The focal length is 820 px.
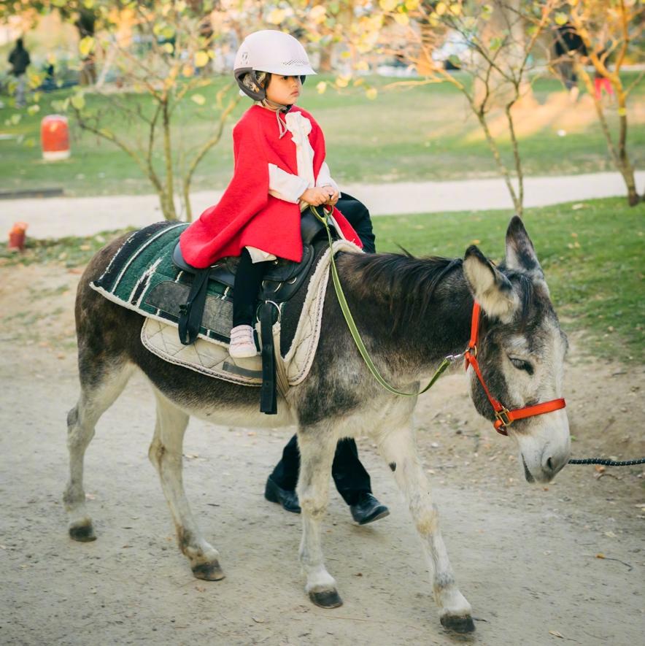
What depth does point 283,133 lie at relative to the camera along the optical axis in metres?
4.28

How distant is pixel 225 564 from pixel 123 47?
939 cm

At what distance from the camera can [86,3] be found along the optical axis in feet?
32.0

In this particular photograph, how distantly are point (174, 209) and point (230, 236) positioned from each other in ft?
24.6

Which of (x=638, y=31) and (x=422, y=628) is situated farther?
(x=638, y=31)

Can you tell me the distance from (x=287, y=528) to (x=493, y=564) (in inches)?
52.5

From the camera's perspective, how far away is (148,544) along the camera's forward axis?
16.5 feet

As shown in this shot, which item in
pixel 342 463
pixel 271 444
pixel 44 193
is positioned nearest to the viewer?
pixel 342 463

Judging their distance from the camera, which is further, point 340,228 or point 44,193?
point 44,193

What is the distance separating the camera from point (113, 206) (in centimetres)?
1552

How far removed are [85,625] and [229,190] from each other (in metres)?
2.31

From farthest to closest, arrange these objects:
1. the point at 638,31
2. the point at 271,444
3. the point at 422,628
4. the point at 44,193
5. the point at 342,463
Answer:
1. the point at 44,193
2. the point at 638,31
3. the point at 271,444
4. the point at 342,463
5. the point at 422,628

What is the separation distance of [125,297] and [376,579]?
7.01 feet

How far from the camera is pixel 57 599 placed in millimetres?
4324

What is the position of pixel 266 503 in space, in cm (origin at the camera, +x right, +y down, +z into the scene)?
(-38, 124, 567)

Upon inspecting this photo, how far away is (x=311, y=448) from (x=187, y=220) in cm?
849

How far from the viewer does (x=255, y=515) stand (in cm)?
549

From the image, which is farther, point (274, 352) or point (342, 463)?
point (342, 463)

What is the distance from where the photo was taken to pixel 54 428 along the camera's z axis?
6.91 meters

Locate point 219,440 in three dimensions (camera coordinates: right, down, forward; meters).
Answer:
(-0.85, 0.97, 6.81)

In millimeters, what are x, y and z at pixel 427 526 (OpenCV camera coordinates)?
(529, 1029, 4160)

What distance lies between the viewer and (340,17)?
1288 centimetres

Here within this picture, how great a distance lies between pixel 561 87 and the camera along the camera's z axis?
1121 inches
